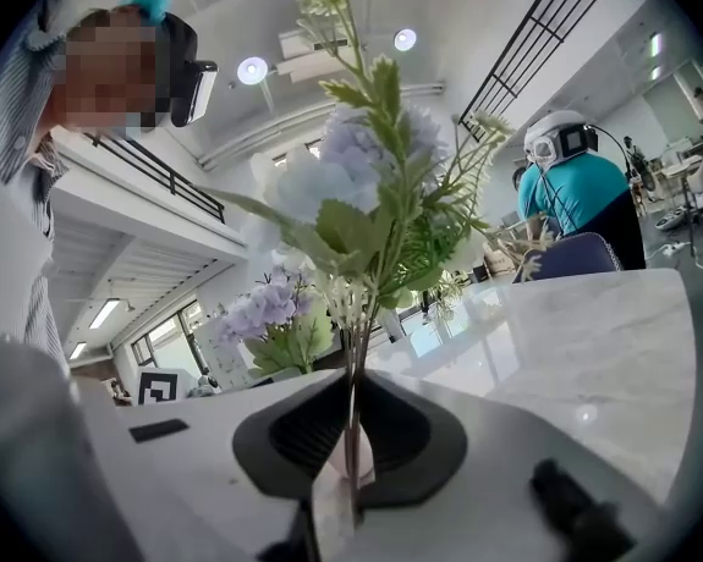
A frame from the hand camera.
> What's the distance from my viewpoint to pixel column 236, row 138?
About 9.5 feet.
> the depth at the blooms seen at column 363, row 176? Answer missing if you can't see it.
Roughly 0.3 feet from the viewpoint.
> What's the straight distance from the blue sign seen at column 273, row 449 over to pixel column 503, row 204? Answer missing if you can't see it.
missing
